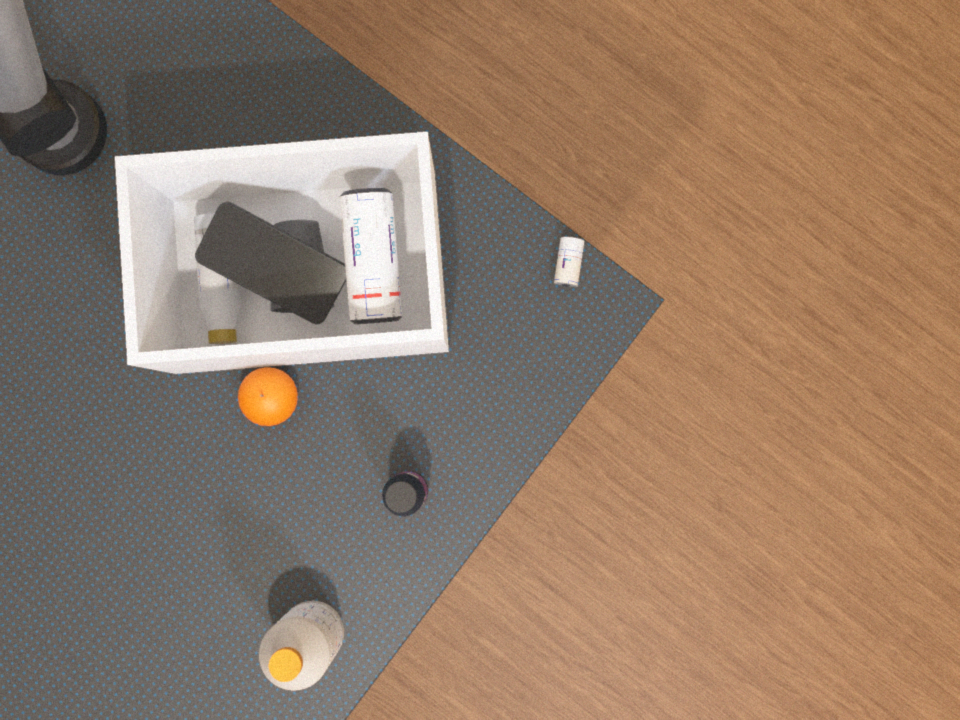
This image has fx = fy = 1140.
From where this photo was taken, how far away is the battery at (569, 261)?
122.8 centimetres
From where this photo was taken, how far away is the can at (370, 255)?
112.8 centimetres
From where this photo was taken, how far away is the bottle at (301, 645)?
108.1 centimetres
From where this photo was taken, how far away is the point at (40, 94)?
110.4 centimetres
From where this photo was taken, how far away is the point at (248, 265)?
115.9 centimetres
